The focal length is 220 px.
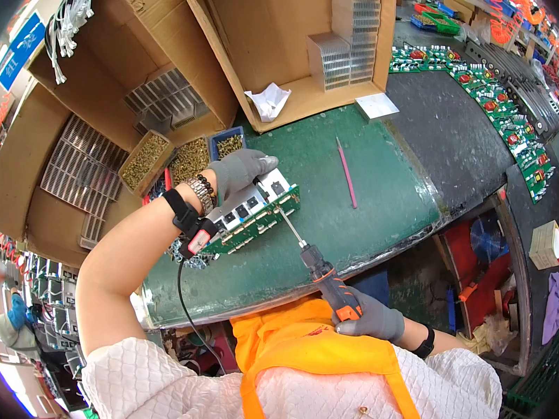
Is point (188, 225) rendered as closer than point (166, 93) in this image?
Yes

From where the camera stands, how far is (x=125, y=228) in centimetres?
20.0

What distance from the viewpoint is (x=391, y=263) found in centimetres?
106.9

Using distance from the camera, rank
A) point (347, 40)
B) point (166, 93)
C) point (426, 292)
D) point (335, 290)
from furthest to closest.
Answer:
point (426, 292), point (166, 93), point (347, 40), point (335, 290)

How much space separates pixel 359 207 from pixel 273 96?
0.406 meters

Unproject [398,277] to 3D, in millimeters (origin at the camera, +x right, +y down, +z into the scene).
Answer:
(671, 392, 1041)

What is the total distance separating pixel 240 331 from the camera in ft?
1.738

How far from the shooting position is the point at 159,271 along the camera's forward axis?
1.625ft

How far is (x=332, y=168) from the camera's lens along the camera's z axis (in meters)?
0.495

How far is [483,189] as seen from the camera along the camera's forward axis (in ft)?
1.319

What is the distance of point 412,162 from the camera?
18.11 inches

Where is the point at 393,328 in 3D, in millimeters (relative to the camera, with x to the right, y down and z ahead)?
(180, 191, 268)

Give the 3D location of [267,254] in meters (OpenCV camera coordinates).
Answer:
(-0.027, 0.100, 0.466)

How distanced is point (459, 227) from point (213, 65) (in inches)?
44.01

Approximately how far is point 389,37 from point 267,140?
45.0cm

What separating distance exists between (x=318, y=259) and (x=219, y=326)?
67.7cm

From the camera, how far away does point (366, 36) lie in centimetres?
39.3

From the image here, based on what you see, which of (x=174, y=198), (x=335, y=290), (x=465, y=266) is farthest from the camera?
(x=465, y=266)

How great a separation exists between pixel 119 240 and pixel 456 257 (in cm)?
112.0

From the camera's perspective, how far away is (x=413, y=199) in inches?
17.11

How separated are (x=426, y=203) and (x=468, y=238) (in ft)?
1.981

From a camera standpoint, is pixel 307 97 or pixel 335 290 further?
pixel 307 97
